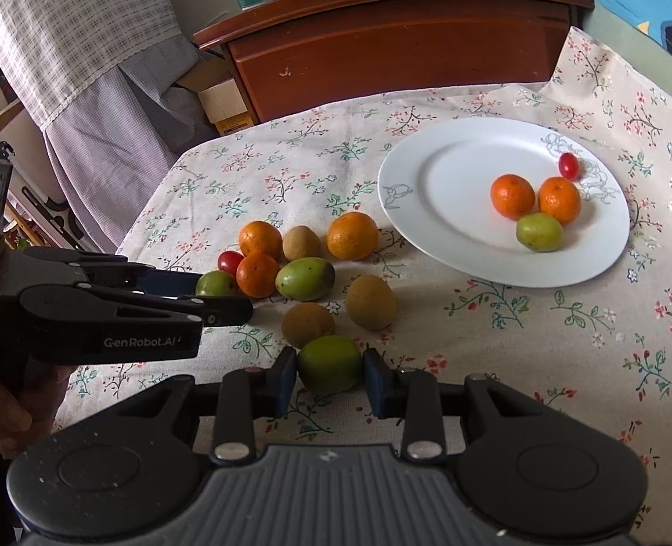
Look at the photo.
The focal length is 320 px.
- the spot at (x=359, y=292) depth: 17.6 cm.
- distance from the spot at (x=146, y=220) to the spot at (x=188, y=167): 10.4 cm.
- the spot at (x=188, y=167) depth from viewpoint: 40.3 cm.
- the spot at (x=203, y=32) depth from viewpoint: 30.1 cm.
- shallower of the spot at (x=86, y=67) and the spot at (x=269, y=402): The spot at (x=269, y=402).
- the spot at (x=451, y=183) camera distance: 24.2 cm.
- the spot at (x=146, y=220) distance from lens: 34.4 cm.
